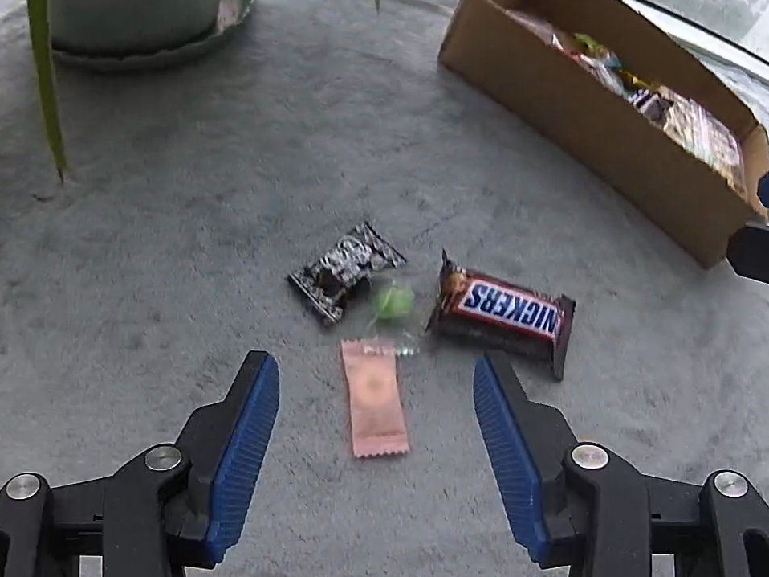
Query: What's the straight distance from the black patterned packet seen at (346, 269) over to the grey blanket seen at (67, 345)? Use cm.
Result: Just about 12cm.
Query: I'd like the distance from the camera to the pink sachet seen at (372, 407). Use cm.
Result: I'd say 19cm.
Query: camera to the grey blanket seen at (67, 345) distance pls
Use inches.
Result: 7in or so.
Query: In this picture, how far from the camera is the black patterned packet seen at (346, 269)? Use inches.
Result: Roughly 8in from the viewpoint.
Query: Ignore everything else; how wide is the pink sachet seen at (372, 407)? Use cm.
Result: It's about 2cm across.
